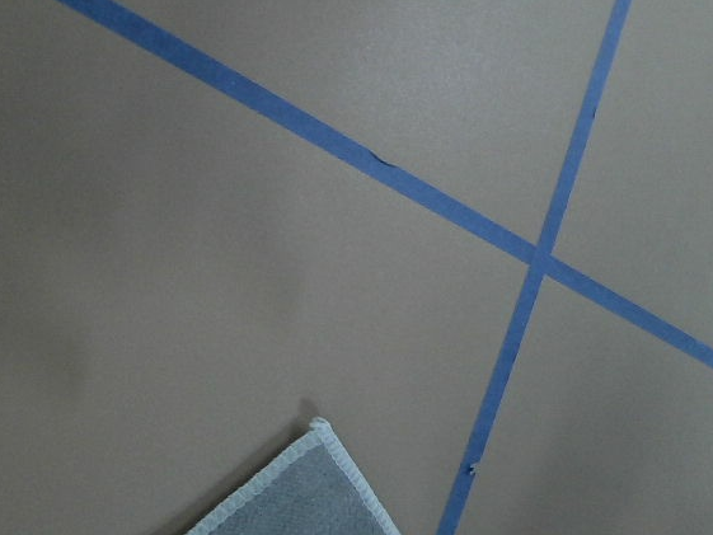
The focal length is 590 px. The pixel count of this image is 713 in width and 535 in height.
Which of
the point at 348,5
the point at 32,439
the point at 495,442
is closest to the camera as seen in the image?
the point at 32,439

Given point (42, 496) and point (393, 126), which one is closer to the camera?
point (42, 496)

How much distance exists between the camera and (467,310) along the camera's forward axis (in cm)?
27.4

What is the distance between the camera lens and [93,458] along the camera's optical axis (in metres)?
0.207

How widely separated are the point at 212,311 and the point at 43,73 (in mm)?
103

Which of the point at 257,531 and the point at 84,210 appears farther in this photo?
the point at 257,531

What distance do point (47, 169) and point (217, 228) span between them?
0.062 m

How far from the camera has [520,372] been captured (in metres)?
0.286

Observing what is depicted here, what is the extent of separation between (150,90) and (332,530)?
0.189 m

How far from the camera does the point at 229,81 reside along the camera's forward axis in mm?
229

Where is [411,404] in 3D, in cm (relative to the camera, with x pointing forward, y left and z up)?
(26.1, -2.4, -6.1)

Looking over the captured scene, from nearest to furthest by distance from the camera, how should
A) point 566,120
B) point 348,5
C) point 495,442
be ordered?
point 348,5 < point 495,442 < point 566,120

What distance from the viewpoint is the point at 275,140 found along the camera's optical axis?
237 mm

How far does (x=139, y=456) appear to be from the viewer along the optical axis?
0.700ft

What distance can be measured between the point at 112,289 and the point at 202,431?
6.4 centimetres

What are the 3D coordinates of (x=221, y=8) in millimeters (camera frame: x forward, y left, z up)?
(228, 52, 101)

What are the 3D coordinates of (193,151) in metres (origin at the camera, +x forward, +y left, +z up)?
(0.223, 0.062, 0.044)

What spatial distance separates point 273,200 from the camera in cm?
23.6

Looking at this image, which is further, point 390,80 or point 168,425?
point 390,80

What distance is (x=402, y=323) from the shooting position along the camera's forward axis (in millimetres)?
260

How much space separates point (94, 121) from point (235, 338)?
95 mm

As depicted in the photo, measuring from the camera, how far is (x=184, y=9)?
222 mm

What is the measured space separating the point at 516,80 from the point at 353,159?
0.097 meters
